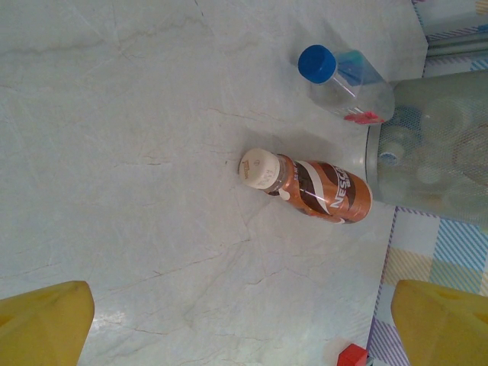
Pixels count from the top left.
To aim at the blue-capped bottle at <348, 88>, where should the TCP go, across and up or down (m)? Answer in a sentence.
The offset is 0.105 meters right and 0.029 meters up.

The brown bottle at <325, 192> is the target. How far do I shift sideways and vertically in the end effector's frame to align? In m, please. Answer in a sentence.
In the tool frame, pointing the fingers straight at the brown bottle at <325, 192> calls for a shift of 0.079 meters right and 0.055 meters down.

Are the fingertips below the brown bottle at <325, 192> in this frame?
Yes.

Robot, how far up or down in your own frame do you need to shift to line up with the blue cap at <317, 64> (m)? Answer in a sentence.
You need 0.052 meters up.

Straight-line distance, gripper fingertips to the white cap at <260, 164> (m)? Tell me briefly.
0.155 meters in a straight line.

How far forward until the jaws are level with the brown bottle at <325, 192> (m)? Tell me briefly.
Estimated 0.175 meters.

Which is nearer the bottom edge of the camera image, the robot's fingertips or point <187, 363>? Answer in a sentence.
Point <187, 363> is nearer the bottom of the camera image than the robot's fingertips.

